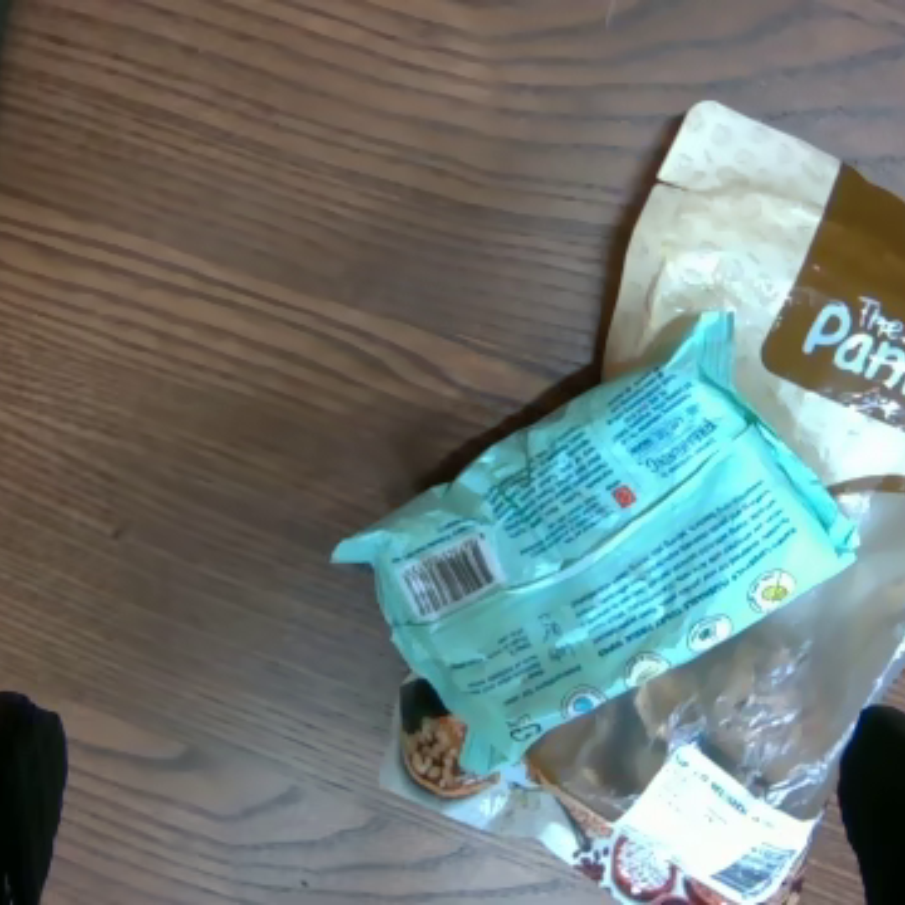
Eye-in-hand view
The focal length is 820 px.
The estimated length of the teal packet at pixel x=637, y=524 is 11.4 centimeters.
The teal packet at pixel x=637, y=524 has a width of 7.3 centimeters.
